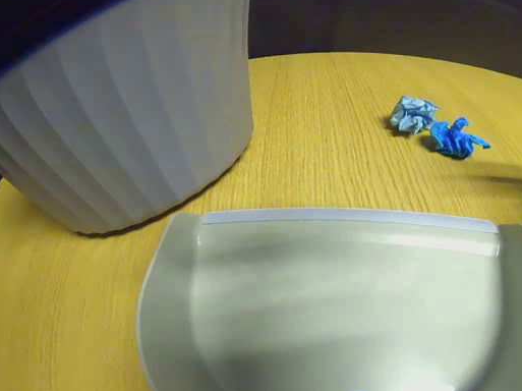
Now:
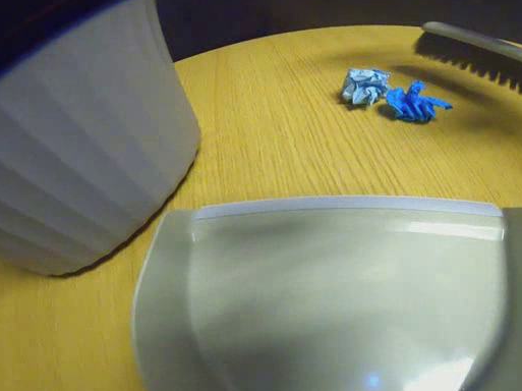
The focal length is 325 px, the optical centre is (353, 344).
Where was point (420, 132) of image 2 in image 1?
[456, 167]
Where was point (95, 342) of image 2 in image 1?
[102, 306]
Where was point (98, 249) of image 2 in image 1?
[130, 217]
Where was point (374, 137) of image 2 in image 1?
[412, 165]
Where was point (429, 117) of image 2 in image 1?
[467, 154]
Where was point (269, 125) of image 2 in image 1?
[317, 137]
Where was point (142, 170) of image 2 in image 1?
[196, 150]
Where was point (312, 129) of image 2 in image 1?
[357, 148]
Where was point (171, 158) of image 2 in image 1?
[223, 146]
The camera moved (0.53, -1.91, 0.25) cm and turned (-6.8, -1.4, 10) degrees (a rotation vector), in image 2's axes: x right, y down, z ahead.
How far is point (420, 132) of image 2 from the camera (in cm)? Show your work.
In image 1: (456, 167)
Lens distortion: too large to triangulate
Depth by eye ≈ 19.3 cm
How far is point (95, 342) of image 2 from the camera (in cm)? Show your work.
In image 1: (102, 306)
Lens distortion: too large to triangulate
Depth by eye ≈ 17.2 cm
